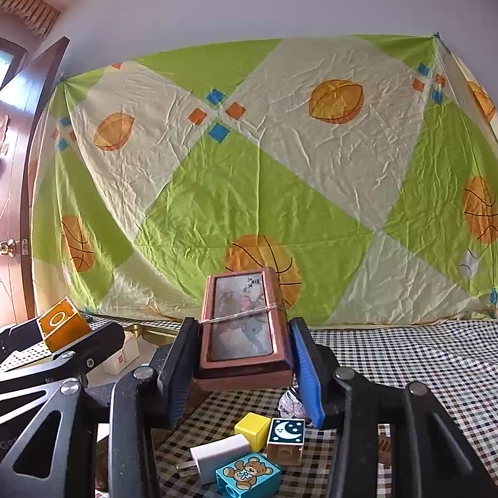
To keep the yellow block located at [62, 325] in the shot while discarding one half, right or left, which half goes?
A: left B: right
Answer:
B
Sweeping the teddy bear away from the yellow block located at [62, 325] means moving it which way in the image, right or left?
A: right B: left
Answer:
A
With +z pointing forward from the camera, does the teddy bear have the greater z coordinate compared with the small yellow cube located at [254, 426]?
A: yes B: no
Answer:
B
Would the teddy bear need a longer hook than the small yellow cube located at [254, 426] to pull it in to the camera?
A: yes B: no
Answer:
B
